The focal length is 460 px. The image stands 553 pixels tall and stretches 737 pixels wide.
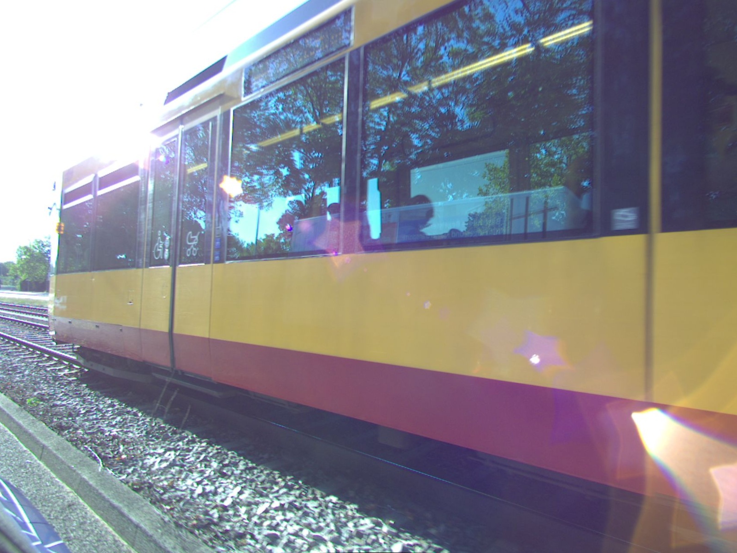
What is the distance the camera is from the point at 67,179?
23.9 feet

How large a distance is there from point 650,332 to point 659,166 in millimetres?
630

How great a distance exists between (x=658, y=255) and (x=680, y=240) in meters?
0.09

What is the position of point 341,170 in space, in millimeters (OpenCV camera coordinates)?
(-173, -669, 2996)

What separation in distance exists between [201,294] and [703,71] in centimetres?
385

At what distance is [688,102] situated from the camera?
64.2 inches

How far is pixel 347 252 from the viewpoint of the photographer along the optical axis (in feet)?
9.83

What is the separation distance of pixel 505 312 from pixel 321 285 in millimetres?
1348

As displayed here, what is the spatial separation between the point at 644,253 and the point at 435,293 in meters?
1.02

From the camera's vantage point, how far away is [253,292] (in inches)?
144

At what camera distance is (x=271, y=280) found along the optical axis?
3.50m

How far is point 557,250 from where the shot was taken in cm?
205

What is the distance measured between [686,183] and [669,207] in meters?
0.10

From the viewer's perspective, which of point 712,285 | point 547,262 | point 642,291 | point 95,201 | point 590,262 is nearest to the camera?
point 712,285

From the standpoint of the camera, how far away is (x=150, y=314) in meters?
4.92

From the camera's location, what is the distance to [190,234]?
4602mm

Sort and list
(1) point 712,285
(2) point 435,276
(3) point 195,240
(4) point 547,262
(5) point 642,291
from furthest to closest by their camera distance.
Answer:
(3) point 195,240 → (2) point 435,276 → (4) point 547,262 → (5) point 642,291 → (1) point 712,285

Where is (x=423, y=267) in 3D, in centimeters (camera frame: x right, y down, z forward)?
(31, -5, 257)

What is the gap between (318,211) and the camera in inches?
131

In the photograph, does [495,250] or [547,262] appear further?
[495,250]

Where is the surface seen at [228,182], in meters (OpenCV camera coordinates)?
(-1.21, -0.79, 4.01)

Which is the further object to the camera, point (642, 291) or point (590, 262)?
point (590, 262)
